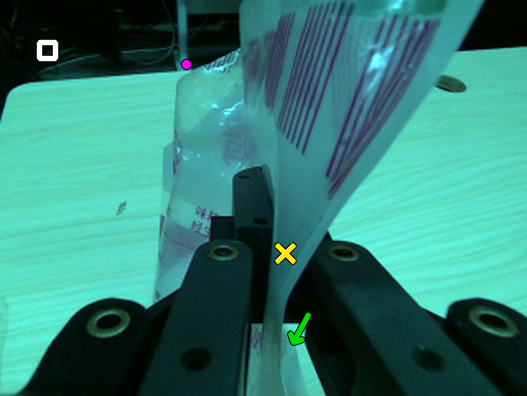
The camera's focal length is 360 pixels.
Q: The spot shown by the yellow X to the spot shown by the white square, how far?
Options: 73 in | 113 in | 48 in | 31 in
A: 73 in
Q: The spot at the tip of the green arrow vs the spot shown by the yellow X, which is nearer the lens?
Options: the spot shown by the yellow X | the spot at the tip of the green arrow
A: the spot shown by the yellow X
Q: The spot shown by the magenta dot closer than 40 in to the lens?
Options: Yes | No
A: No
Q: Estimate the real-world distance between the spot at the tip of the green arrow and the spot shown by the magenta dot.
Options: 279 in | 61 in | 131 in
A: 61 in
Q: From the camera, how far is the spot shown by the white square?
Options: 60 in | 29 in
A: 60 in
